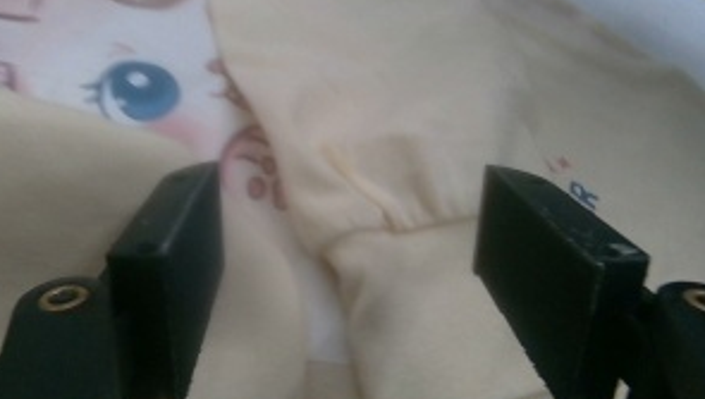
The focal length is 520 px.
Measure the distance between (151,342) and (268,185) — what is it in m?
0.077

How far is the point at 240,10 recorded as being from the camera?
175 millimetres

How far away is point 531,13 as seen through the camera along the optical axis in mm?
244

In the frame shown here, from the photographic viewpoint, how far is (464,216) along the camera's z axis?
15.1 centimetres

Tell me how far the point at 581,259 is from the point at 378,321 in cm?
6.6

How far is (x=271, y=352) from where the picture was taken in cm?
11.8

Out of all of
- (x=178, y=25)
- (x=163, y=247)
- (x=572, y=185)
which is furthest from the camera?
(x=572, y=185)

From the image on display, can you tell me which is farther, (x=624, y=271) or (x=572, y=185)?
(x=572, y=185)

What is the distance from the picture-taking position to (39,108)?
0.088 meters

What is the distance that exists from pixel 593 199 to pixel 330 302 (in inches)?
4.29

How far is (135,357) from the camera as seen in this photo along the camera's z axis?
68 millimetres

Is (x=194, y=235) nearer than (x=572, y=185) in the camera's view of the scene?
Yes

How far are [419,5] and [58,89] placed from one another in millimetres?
144

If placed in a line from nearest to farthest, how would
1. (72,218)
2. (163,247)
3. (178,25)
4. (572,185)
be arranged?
(163,247) → (72,218) → (178,25) → (572,185)

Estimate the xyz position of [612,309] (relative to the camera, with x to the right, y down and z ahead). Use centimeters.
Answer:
(3.4, 1.4, 7.1)

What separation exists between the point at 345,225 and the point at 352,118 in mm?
43

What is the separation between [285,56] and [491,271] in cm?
10.5

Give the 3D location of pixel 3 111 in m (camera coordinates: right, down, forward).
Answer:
(-0.060, -0.015, 0.083)

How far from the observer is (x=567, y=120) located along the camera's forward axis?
8.20 inches

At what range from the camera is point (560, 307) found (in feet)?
0.257

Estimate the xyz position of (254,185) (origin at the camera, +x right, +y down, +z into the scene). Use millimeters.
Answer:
(-27, -4, 140)

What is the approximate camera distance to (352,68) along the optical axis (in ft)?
0.588

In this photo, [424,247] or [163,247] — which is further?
[424,247]
